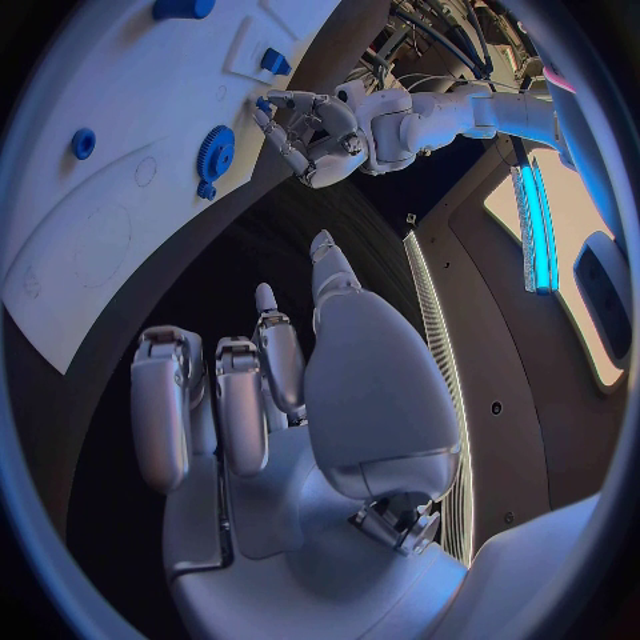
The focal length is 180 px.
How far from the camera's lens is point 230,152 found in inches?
6.79

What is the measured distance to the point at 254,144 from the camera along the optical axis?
0.241m

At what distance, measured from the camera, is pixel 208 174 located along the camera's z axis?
0.548 ft

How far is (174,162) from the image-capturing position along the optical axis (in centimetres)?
11.7

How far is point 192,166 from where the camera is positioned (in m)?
0.146

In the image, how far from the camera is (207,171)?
162mm

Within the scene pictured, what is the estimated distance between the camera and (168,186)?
0.128 m

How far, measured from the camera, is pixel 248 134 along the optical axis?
0.688 ft

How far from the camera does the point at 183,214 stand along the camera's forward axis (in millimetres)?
176
